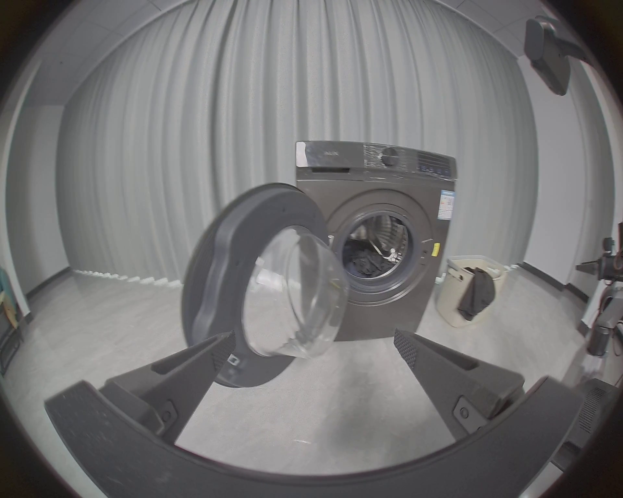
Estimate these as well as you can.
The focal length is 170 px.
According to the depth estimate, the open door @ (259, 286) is 249 mm from the camera.
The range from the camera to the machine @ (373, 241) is 840 mm.
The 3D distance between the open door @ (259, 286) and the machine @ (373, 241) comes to 722 mm.
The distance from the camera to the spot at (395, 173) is 479 mm.
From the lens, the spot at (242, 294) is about 230 mm away.
